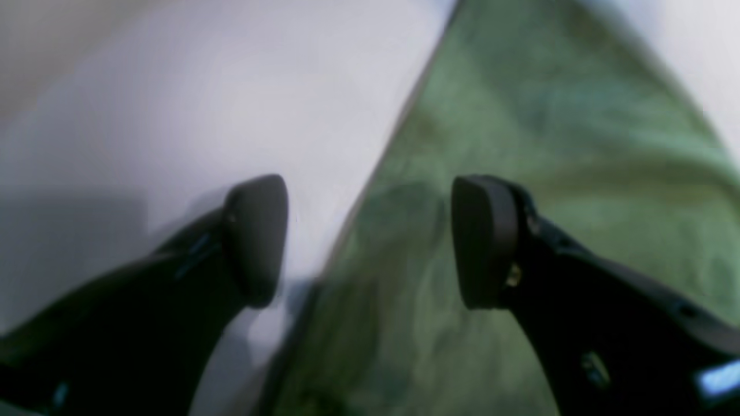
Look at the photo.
the point at (448, 303) camera range:
12.3 cm
the point at (707, 130) camera range:
17.6 cm
the point at (578, 36) camera range:
16.5 cm
